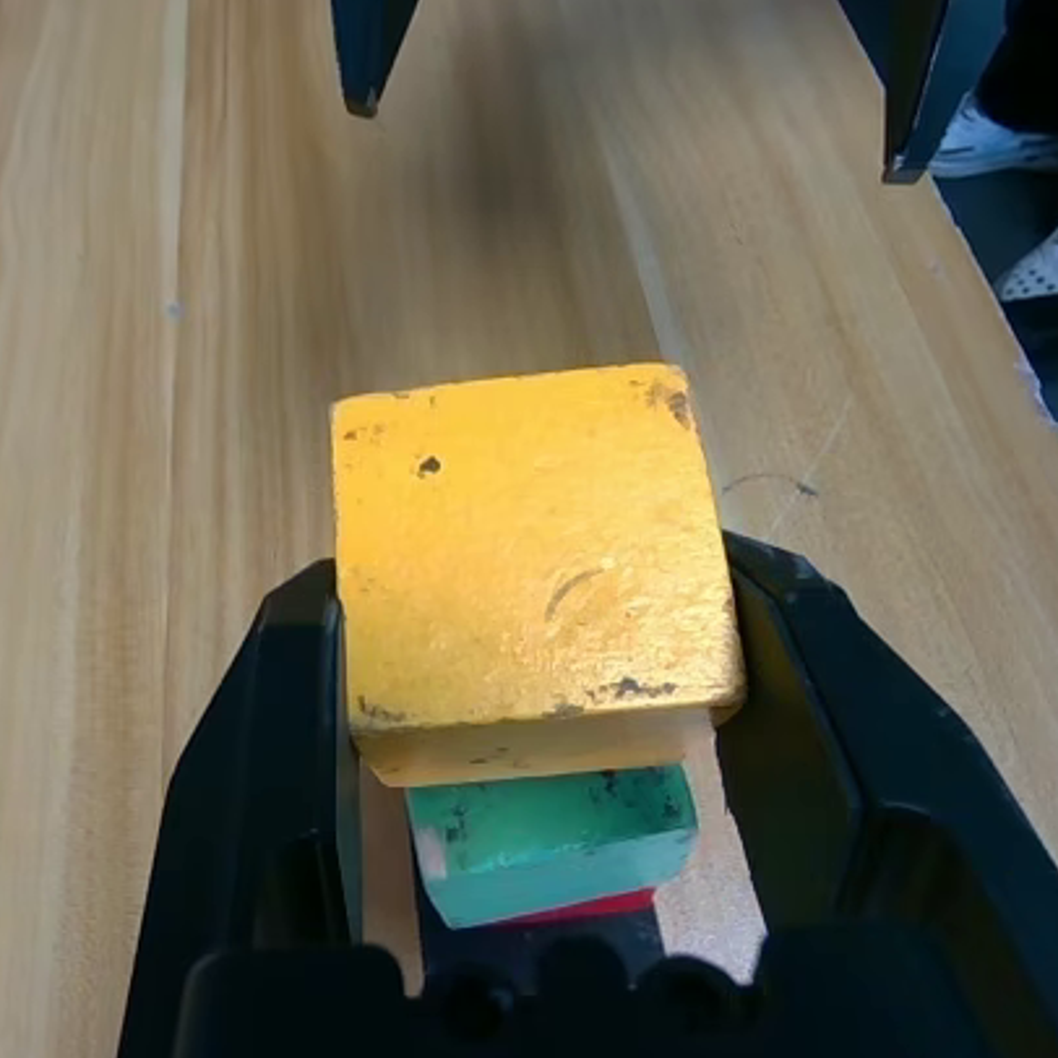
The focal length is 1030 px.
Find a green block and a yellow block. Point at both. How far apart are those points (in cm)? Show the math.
Green block: pixel (506, 848), depth: about 14.8 cm
Yellow block: pixel (530, 548), depth: about 10.8 cm
Offset across the image: about 4.3 cm
Depth offset = 14.8 - 10.8 = 4.0 cm
Straight-line distance = sqrt(offset across the image^2 + depth offset^2) = sqrt(4.3^2 + 4.0^2) = 5.9 cm
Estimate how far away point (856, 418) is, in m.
0.267
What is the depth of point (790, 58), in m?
0.340
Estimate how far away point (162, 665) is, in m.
0.258
